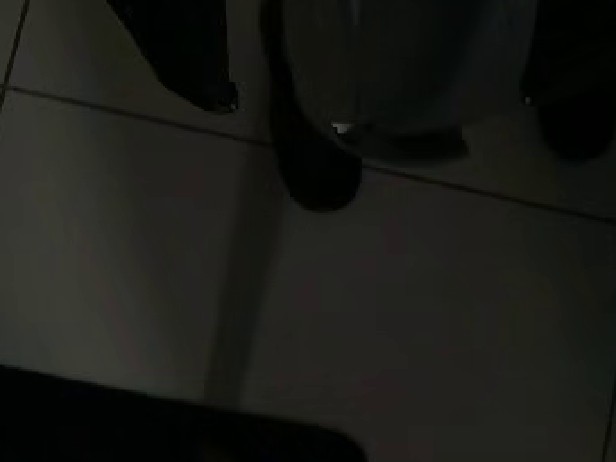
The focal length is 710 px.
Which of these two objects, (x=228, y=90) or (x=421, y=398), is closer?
(x=228, y=90)

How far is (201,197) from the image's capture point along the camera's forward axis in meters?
0.645

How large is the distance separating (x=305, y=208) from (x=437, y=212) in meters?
0.123

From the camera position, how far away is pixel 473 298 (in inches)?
25.85

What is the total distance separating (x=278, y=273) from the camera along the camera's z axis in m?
0.647

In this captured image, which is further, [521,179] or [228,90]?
[521,179]

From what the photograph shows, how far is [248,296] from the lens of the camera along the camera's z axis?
2.120ft

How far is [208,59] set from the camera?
0.095 meters

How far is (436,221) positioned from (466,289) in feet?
0.226

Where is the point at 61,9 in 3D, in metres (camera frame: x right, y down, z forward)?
(-0.227, -0.204, 0.643)

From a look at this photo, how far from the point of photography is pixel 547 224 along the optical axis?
66.0 cm

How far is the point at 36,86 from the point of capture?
642mm

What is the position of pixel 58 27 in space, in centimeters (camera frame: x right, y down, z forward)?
(-23.0, -18.7, 64.3)

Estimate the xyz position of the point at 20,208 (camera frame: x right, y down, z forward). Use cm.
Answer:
(-25.9, -2.0, 64.0)

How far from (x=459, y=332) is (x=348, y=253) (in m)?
0.126

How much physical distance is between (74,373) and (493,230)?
40.1 centimetres

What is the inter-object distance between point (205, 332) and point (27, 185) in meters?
0.208

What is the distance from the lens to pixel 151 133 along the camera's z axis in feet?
2.115

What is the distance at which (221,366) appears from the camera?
2.118 ft

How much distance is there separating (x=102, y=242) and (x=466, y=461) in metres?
0.386
